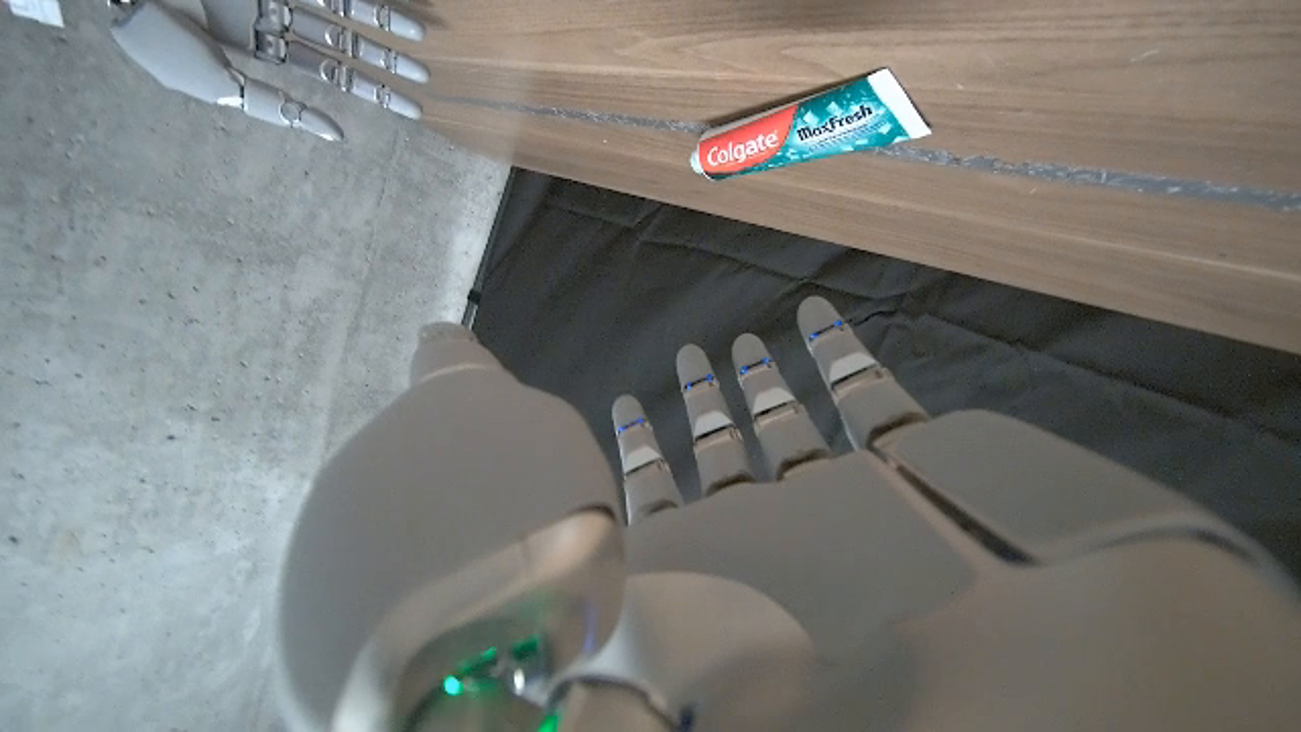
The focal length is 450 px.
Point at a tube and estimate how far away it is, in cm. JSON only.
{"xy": [816, 125], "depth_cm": 28.5}
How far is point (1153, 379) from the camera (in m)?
0.427
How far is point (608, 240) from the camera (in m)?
0.788
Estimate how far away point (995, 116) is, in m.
0.242
